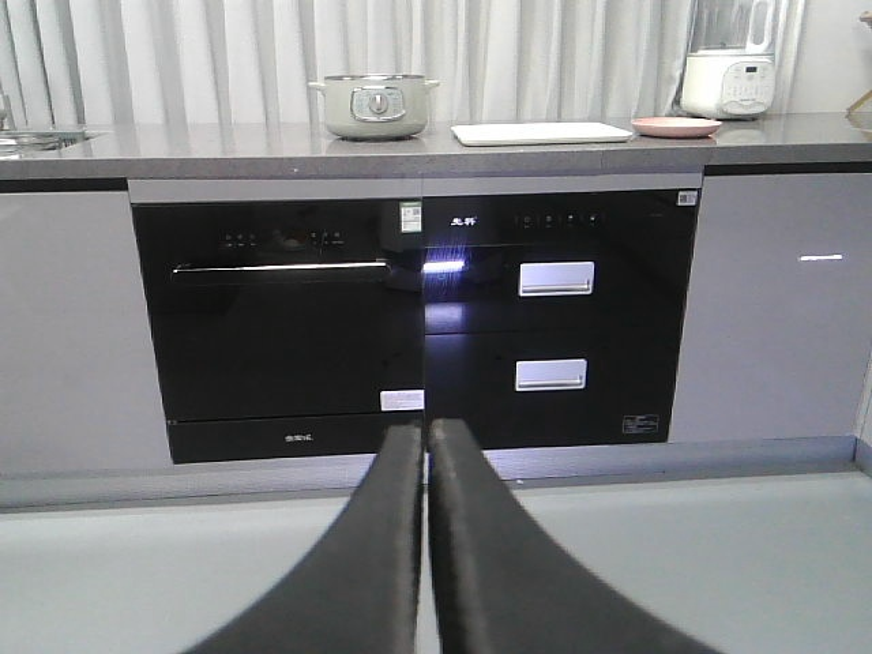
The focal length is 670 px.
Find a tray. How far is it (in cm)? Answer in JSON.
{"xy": [541, 132], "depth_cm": 154.9}
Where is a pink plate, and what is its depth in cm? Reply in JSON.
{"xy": [677, 126], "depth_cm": 147.5}
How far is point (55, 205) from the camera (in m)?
1.335
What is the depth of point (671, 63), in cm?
191.6
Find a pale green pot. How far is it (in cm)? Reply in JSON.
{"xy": [375, 108], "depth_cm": 146.4}
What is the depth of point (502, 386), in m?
1.555
